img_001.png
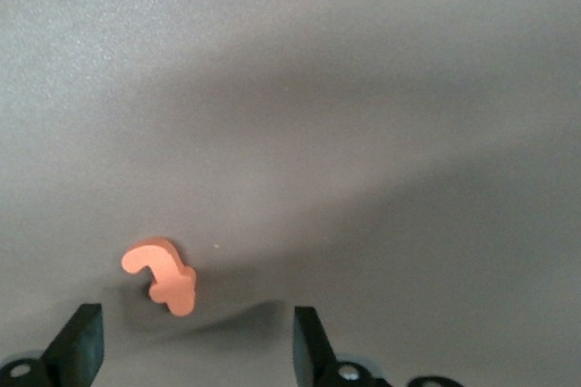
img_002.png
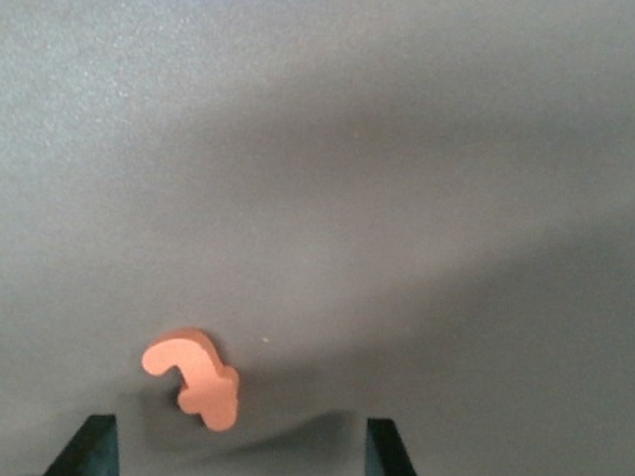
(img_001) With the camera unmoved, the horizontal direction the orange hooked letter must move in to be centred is right.
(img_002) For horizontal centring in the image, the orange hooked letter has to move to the right.
